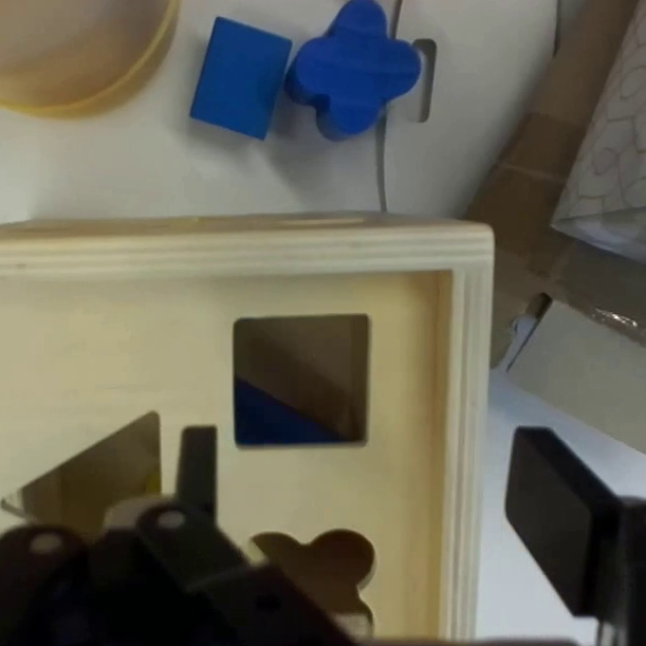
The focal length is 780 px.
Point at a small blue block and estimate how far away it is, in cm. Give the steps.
Location: (248, 51)
Edge pixels: (202, 66), (279, 89)
Apparent size = √((279 − 202)² + (89 − 66)²) = 80 px
Actual size ≈ 2.9 cm
Distance from the camera = focal length × actual size / apparent size = 780 × 2.9 / 80 = 28.3 cm
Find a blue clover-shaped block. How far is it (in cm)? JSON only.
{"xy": [356, 67], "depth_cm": 26.4}
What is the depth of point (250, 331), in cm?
19.7
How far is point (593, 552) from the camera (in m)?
0.132
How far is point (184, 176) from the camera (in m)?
0.307
